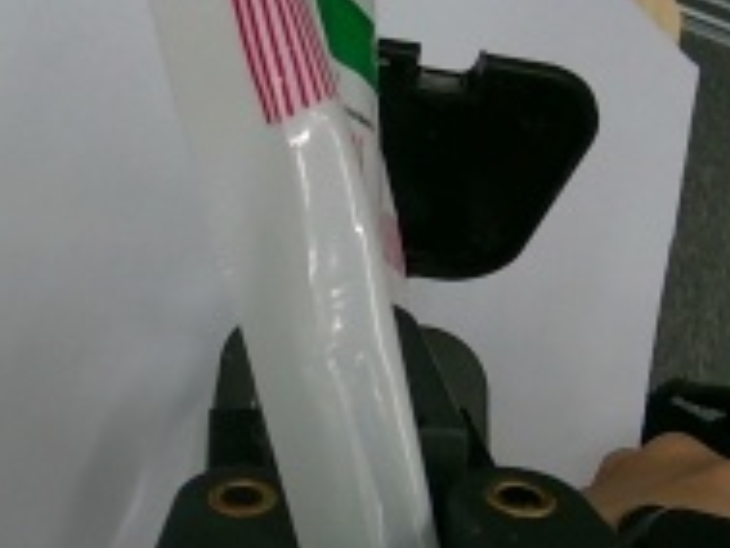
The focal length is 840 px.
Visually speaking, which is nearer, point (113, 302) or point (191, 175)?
point (113, 302)

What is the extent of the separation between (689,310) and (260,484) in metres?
1.143

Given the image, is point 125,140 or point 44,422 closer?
point 44,422

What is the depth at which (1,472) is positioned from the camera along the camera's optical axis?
0.272 m

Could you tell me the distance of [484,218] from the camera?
21.3 cm

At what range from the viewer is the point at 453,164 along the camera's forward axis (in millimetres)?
199

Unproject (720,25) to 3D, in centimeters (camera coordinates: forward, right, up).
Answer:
(134.8, 52.6, 37.3)

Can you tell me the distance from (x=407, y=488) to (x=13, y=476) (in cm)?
23.7

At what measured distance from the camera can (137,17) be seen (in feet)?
1.175

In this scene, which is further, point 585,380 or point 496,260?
point 585,380

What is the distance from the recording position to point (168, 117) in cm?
34.2

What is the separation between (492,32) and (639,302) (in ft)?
0.453

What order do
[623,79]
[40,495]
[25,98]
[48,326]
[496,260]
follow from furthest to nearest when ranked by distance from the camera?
1. [623,79]
2. [25,98]
3. [48,326]
4. [40,495]
5. [496,260]

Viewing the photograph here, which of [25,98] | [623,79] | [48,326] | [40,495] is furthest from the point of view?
[623,79]

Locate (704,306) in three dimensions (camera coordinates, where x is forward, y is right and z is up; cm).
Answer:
(114.8, 43.4, -4.4)

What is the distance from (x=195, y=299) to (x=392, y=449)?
9.65 inches

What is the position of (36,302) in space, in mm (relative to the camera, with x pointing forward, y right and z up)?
(298, -122, -11)

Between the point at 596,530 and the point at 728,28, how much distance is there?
4.693ft

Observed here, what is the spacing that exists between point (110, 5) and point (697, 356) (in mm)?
950

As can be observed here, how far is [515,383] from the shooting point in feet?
1.074

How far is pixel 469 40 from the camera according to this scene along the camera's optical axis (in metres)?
0.390

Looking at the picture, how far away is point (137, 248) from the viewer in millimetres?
315

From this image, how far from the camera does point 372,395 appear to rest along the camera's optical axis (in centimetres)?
7.7
